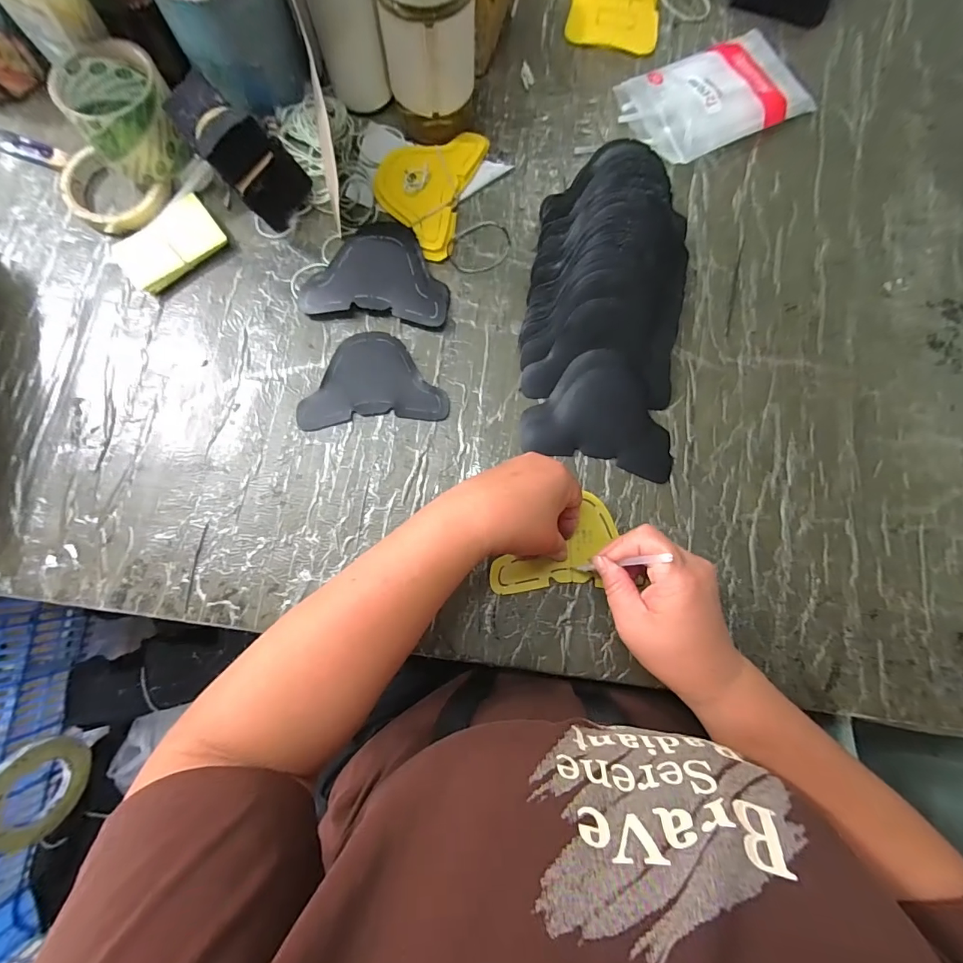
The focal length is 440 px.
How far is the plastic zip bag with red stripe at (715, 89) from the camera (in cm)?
46.0
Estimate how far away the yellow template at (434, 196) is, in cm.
43.9
